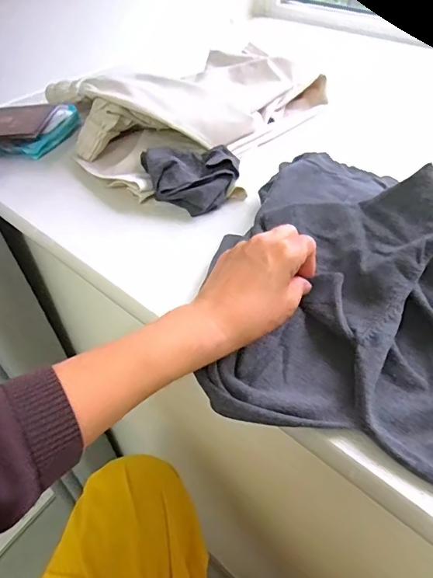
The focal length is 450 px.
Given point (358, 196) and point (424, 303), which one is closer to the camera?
point (424, 303)

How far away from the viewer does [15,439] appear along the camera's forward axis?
269 millimetres

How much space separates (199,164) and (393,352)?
1.174 feet

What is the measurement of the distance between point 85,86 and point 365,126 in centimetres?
43.9

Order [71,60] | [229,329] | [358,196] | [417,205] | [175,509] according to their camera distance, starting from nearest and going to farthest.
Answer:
[229,329] < [417,205] < [358,196] < [175,509] < [71,60]

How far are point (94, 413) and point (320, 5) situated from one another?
118.5 centimetres

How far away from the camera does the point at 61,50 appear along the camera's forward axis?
870 mm

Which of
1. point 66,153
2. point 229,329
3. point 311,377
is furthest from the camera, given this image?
point 66,153

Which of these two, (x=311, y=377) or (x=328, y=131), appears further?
(x=328, y=131)

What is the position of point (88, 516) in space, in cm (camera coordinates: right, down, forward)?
(-14.7, 26.1, 51.9)

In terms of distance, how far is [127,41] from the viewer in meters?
0.960

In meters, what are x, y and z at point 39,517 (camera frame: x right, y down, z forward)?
(-0.453, 0.581, 1.153)

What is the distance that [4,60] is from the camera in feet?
2.663

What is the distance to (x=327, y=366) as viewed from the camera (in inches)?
15.20

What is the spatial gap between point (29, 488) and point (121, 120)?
0.490 metres

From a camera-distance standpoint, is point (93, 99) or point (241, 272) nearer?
point (241, 272)

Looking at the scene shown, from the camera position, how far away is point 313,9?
1.117m

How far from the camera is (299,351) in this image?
15.60 inches

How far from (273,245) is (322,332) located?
0.334 ft

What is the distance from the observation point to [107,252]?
2.919 feet

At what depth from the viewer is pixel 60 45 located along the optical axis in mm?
859

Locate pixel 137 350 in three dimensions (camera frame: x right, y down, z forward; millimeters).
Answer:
(-55, 43, 318)

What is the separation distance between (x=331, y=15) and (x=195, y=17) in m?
0.355
